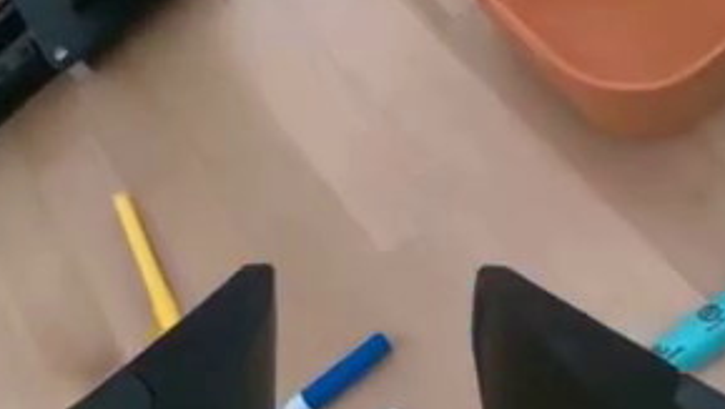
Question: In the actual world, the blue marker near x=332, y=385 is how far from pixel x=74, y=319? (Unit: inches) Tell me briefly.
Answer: Taking depth into account, the blue marker near x=332, y=385 and pixel x=74, y=319 are 6.5 in apart.

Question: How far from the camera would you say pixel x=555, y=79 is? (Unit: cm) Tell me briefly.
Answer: The camera sees pixel x=555, y=79 at a depth of 35.6 cm.

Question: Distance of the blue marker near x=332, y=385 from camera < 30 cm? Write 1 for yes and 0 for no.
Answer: 0

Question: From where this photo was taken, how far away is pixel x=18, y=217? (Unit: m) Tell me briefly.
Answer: Pixel x=18, y=217 appears at a camera distance of 0.489 m.

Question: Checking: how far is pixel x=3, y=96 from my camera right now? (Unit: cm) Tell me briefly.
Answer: Pixel x=3, y=96 lies at roughly 51.3 cm from the camera.

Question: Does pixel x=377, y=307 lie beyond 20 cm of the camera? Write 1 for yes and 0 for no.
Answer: 1

